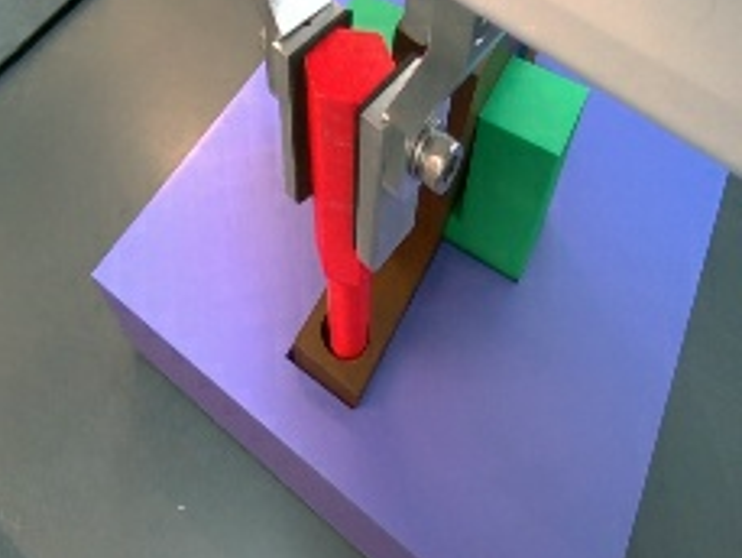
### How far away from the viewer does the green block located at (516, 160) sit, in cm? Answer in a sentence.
I'd say 18 centimeters.

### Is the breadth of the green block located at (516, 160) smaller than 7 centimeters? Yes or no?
yes

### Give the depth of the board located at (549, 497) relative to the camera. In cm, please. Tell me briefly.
About 18 centimeters.

